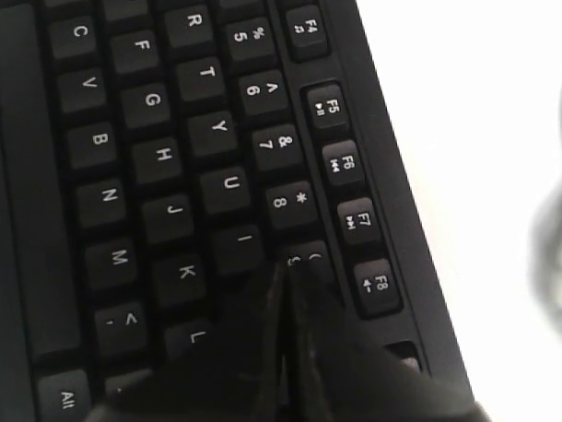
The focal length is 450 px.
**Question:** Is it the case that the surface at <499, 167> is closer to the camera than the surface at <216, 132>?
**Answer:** No.

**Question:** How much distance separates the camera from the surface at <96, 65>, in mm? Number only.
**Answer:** 147

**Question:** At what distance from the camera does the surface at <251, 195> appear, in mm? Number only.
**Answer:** 141

